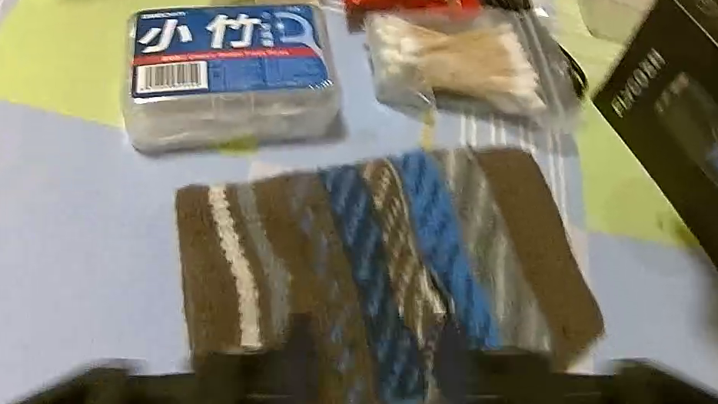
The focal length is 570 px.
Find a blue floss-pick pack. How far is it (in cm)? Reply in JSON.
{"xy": [230, 75], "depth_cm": 20.7}
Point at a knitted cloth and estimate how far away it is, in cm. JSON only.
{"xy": [376, 237], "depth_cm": 20.4}
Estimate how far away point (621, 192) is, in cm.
25.8
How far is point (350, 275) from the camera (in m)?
0.195
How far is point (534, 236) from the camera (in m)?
0.219
